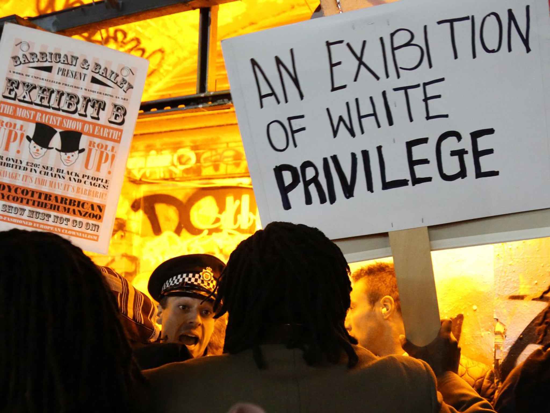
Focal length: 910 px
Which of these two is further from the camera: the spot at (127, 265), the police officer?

The spot at (127, 265) sits farther back.

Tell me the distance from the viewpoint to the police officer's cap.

I'd estimate 9.0 ft.

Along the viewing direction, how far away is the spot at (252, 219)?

I'd say 12.2 ft.

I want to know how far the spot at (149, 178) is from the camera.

The spot at (149, 178) sits about 12.4 ft away.

